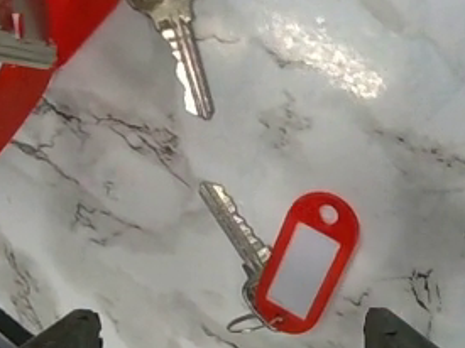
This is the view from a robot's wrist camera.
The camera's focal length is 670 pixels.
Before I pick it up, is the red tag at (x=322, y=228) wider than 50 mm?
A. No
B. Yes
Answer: A
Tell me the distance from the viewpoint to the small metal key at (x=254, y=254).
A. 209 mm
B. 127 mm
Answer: A
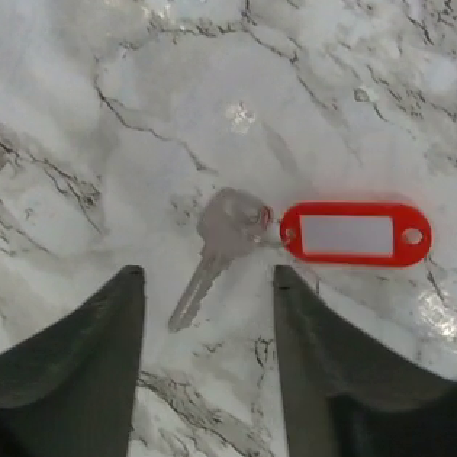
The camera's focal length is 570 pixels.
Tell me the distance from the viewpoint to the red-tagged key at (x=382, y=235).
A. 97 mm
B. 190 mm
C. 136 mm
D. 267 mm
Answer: B
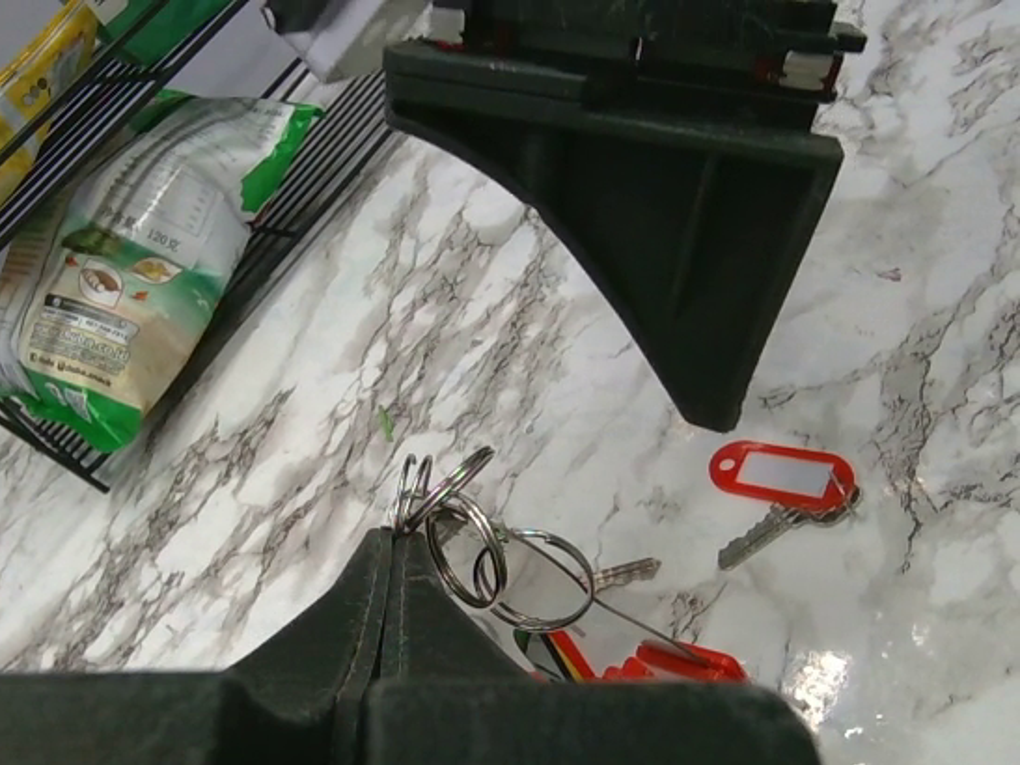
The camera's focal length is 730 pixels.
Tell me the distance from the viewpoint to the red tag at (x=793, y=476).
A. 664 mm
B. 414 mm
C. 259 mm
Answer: C
